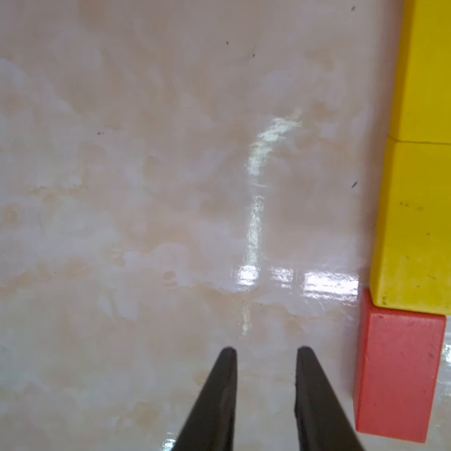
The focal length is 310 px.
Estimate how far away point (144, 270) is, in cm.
15.4
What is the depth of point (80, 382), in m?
0.185
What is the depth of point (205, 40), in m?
0.120
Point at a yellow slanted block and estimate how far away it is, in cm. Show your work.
Pixel: (432, 183)
Edge pixels: (416, 311), (438, 143)
Span in pixels = √((438 − 416)² + (311 − 143)²) = 169 px
Physical span ≈ 5.9 cm
Depth = focal length × physical span ÷ span in pixels = 310 × 5.9 ÷ 169 = 10.8 cm
